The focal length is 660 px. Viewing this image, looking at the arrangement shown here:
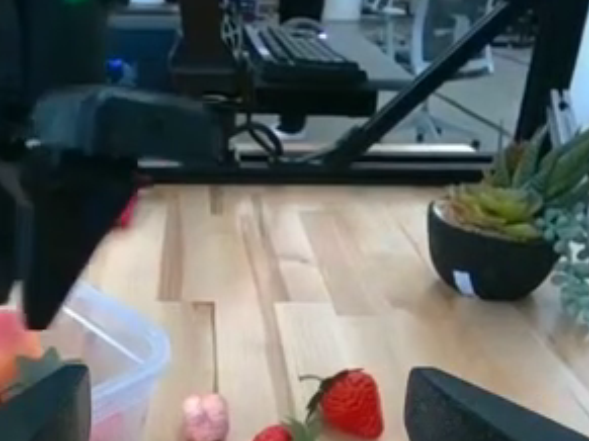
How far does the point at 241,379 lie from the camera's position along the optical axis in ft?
1.320

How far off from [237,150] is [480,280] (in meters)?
0.380

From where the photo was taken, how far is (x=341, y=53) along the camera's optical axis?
111.5 cm

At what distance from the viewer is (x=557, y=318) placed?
0.503m

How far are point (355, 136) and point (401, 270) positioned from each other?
27.0 centimetres

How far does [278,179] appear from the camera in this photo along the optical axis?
76.6 centimetres

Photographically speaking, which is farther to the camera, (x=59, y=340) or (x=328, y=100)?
(x=328, y=100)

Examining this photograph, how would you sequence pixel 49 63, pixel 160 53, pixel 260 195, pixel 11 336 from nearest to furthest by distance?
pixel 49 63 → pixel 11 336 → pixel 260 195 → pixel 160 53

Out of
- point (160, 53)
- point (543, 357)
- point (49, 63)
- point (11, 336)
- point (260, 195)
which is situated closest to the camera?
point (49, 63)

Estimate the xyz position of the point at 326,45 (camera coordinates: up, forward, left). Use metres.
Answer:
(0.300, 1.182, -0.049)

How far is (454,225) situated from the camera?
1.637ft

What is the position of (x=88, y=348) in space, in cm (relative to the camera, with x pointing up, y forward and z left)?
(-7.1, 34.7, 11.5)

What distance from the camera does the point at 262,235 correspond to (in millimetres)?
623

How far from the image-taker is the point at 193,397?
0.343 metres

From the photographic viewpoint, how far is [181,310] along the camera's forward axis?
478 millimetres

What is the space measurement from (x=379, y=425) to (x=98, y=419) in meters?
0.159

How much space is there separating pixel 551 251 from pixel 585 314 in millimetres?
53

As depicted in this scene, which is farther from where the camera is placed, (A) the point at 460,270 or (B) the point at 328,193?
(B) the point at 328,193

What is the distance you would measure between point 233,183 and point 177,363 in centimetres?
36.9

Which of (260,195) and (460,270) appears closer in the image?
(460,270)

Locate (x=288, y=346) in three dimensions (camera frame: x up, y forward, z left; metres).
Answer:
(-0.086, 0.444, 0.005)

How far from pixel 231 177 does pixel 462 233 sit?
1.077ft

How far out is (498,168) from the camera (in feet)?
1.750
